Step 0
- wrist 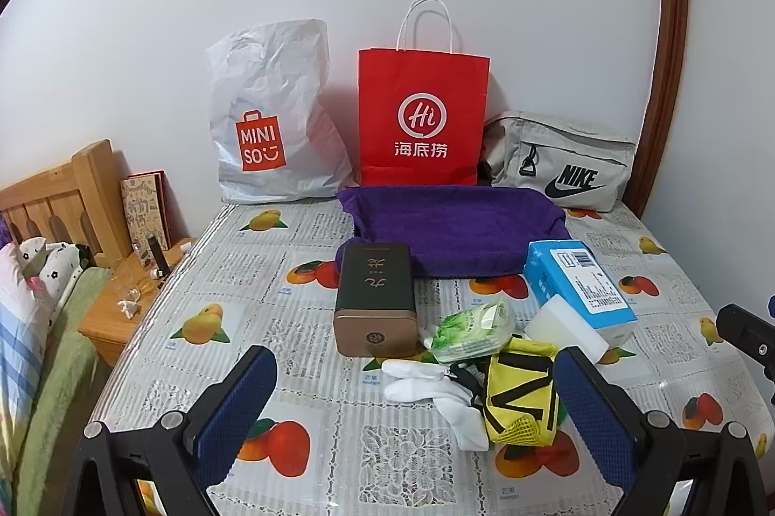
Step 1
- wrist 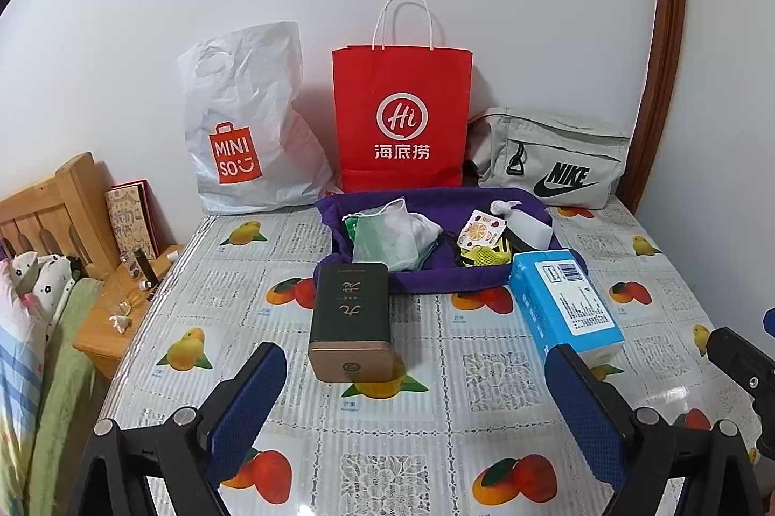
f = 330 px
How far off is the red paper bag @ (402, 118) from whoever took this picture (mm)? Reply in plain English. In this image, the depth of the red paper bag @ (402, 118) is roughly 521 millimetres.
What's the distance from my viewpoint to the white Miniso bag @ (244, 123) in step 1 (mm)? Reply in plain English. Relative to the camera, the white Miniso bag @ (244, 123) in step 1 sits at a depth of 419 millimetres.
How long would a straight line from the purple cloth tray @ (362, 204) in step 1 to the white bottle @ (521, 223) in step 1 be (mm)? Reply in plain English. The purple cloth tray @ (362, 204) in step 1 and the white bottle @ (521, 223) in step 1 sit about 259 millimetres from each other.
